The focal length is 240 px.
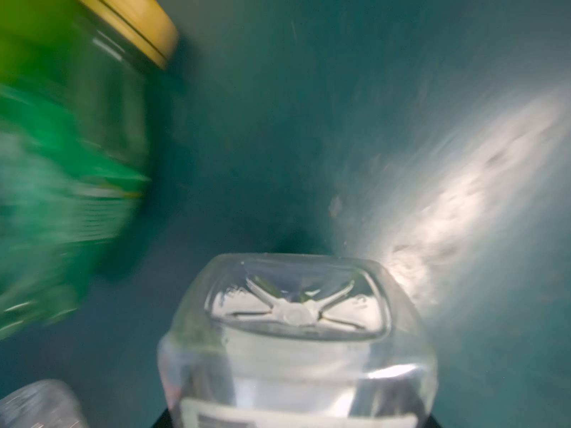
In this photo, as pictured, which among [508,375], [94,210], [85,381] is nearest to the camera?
[94,210]

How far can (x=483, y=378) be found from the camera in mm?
136

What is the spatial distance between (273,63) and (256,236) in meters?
0.081

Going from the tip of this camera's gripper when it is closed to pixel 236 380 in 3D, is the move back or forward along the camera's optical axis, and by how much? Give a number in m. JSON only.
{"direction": "back", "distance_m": 0.025}

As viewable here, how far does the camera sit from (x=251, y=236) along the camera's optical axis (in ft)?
0.443

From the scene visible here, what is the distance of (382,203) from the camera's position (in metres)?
0.125

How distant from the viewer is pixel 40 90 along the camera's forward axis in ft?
0.304

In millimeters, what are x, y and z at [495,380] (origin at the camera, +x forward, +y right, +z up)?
(135, 125, -92)

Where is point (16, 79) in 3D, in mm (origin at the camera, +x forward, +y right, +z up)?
(90, -97, 46)

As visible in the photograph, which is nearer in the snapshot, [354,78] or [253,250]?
[354,78]

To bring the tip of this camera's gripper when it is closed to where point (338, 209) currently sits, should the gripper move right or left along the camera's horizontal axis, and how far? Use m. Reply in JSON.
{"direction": "right", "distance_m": 0.029}

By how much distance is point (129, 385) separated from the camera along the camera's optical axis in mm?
168

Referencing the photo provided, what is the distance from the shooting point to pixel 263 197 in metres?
0.130

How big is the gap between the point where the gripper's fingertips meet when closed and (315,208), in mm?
73

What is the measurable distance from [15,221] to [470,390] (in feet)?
0.805

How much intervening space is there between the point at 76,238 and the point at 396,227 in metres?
0.153

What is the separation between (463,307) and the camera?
0.426 ft

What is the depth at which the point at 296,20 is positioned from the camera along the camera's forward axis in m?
0.114

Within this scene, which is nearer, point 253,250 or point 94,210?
point 94,210

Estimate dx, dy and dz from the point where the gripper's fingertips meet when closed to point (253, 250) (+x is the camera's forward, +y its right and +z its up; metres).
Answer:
(0.046, -0.017, 0.037)

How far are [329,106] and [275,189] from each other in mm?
46

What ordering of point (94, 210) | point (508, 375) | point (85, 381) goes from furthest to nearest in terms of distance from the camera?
point (85, 381)
point (508, 375)
point (94, 210)

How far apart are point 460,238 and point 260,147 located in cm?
11.2

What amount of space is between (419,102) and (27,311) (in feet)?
0.665

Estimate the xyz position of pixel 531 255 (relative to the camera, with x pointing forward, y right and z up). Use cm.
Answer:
(12.1, 12.6, -2.0)

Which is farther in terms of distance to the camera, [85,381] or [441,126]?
[85,381]

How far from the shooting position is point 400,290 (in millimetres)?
130
